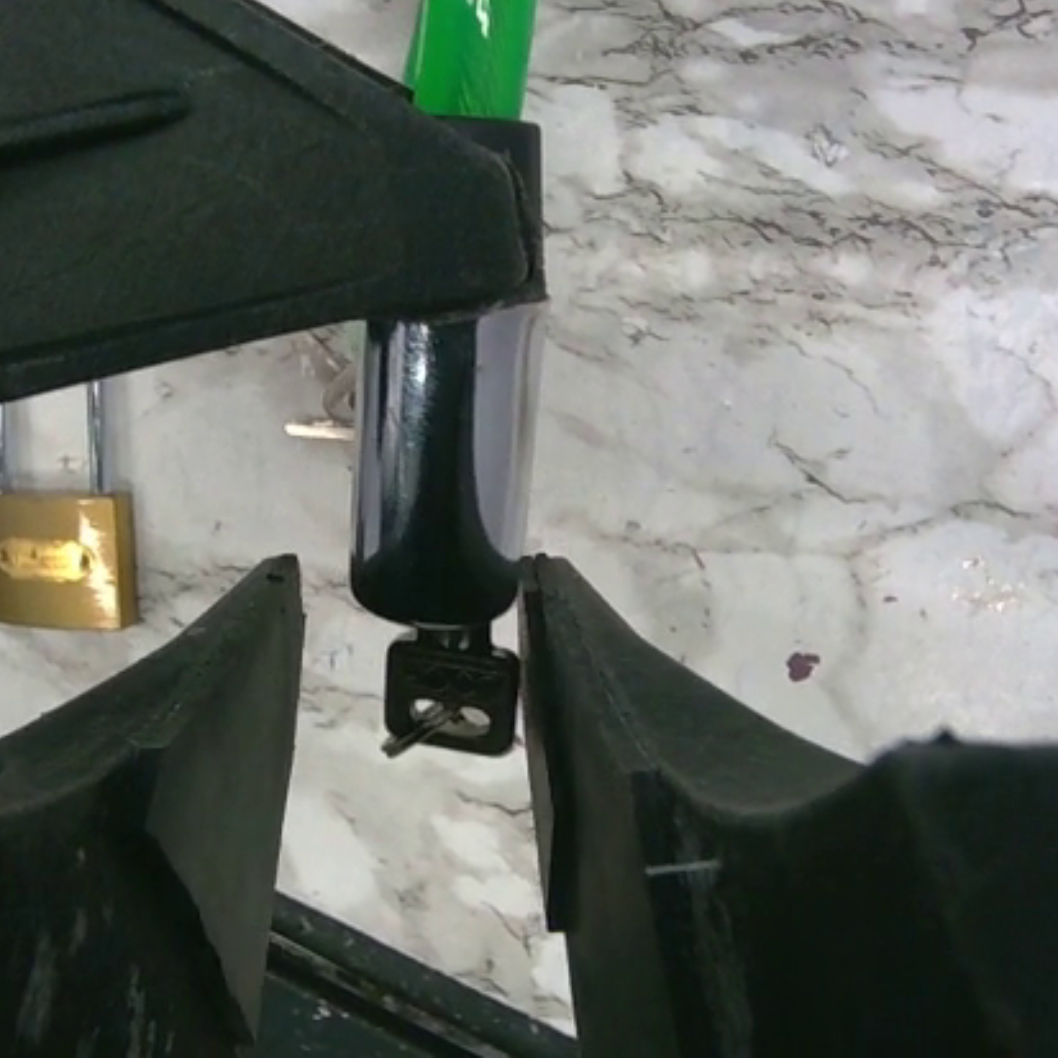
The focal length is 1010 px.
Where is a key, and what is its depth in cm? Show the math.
Location: (452, 695)
Edges: (385, 692), (518, 692)
Span in pixels = 518 - 385 = 133 px
Real span ≈ 1.8 cm
Depth = focal length · real span / span in pixels = 1010 · 1.8 / 133 = 13.7 cm
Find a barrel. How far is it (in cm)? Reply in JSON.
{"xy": [441, 457], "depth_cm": 11.4}
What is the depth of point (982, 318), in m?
0.258
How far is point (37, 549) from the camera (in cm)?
33.3
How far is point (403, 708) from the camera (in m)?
0.132
